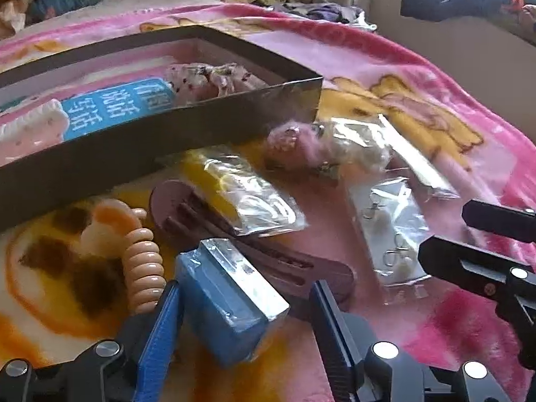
### How far from the camera would you say the blue packet is, in inches? Number only.
4.1

### From this photo, how wide is the blue packet, in inches? Number only.
1.7

### Give me the depth of the dark open box. Report lengths in inches. Number only.
6.4

### Along the viewing direction, how far away is the earring card, in inches? Number only.
6.1

### How far is the brown hair clip from me, looking through this camera, in inches? Number only.
5.9

